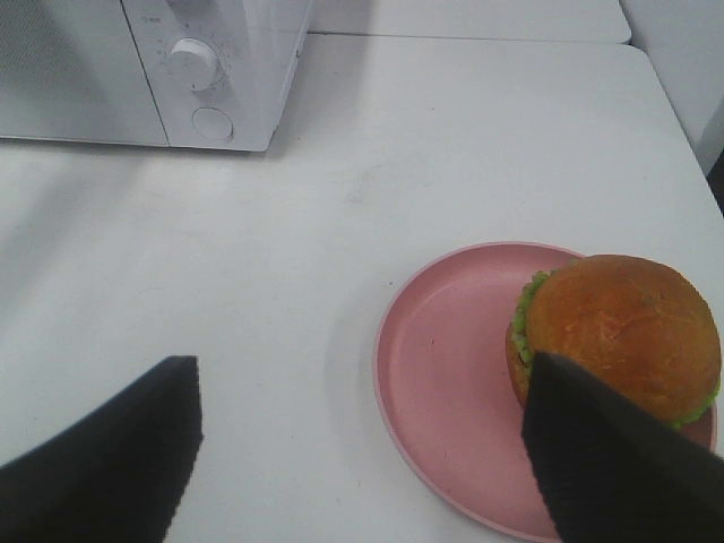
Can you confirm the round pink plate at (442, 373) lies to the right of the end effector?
Yes.

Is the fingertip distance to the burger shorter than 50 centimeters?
Yes.

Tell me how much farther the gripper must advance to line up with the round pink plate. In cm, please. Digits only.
22.6

